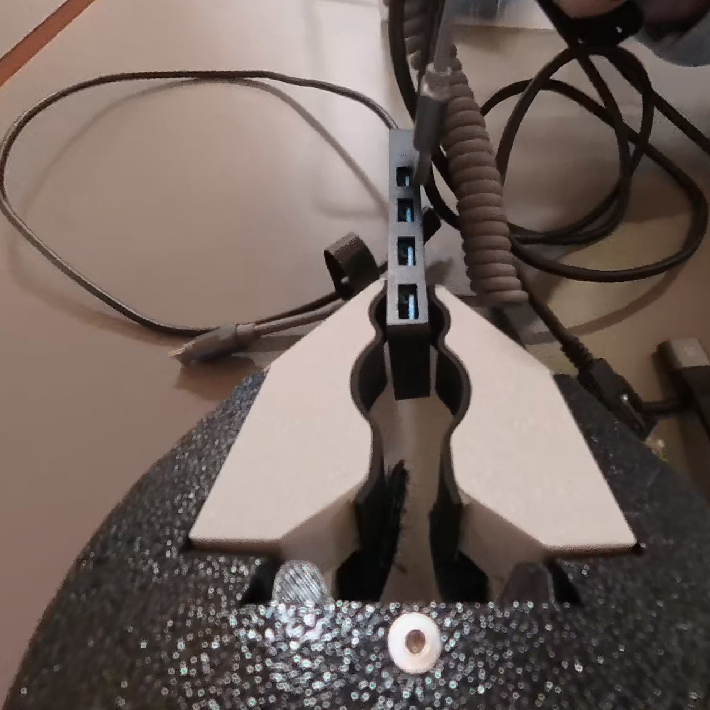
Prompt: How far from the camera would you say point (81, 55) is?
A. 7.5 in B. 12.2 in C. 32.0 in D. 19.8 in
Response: B

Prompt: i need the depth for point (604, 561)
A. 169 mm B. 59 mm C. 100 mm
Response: B

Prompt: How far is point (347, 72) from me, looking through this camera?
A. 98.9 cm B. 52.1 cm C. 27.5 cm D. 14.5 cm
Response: C

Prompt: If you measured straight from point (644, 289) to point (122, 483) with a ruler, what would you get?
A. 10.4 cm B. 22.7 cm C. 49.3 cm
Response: B

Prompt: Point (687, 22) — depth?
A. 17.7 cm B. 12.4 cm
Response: A

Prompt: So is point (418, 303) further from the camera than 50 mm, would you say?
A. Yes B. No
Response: A

